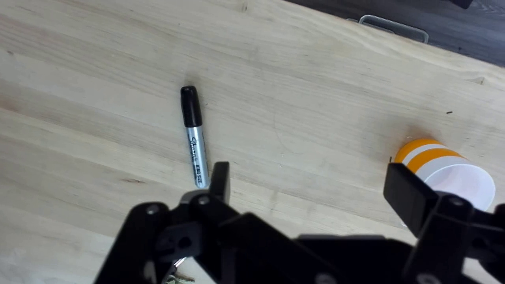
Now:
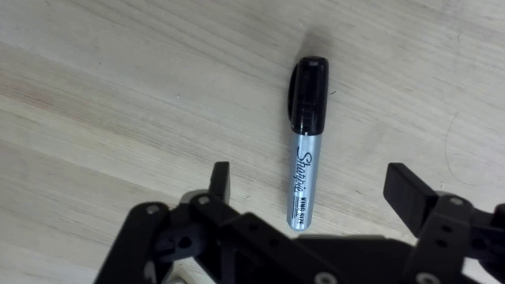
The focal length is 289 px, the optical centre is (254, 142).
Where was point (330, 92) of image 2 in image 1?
[205, 104]
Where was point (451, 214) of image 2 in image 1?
on the gripper
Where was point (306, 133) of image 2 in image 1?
[191, 126]
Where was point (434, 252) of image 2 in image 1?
on the gripper
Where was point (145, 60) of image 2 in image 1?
[107, 93]
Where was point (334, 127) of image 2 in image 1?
[212, 124]
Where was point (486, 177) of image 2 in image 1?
[304, 148]
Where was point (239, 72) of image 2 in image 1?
[156, 97]
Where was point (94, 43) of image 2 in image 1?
[80, 86]
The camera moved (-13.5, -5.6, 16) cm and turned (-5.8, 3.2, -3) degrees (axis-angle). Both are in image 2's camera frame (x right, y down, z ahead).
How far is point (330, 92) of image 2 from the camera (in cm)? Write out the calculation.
In image 1: (205, 104)
Lens distortion: small
Without the rotation = (205, 104) rotated by (5.8, -3.2, 3) degrees = (190, 70)
Shift in x = 190 - 330 = -140 px
Pixels from centre = 190 - 254 = -64 px
Depth = (focal length * move right - pixels from centre * move ahead) / shift = (289 * (-13.5) - (-64) * 16) / (-140) = (-3901.5 - (-1024)) / (-140) = -2877.5 / (-140) = 20.6 cm
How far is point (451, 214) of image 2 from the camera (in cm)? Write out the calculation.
In image 1: it moves with the camera, so can't triangulate
Depth ~ 10.5 cm
